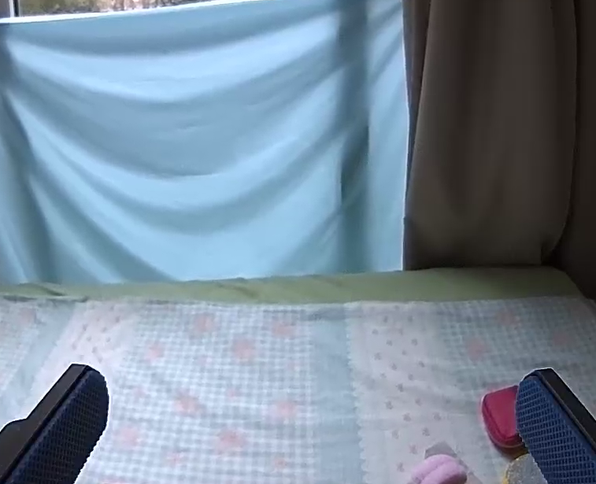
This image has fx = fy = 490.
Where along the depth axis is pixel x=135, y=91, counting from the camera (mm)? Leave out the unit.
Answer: 1098
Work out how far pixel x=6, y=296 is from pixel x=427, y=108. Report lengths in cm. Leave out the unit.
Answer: 105.7
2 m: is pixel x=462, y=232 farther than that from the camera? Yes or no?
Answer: No.
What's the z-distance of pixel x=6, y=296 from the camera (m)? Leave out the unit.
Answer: 1.033
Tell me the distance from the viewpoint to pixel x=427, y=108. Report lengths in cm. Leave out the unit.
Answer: 91.4
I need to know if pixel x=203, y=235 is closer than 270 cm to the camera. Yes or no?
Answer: Yes.
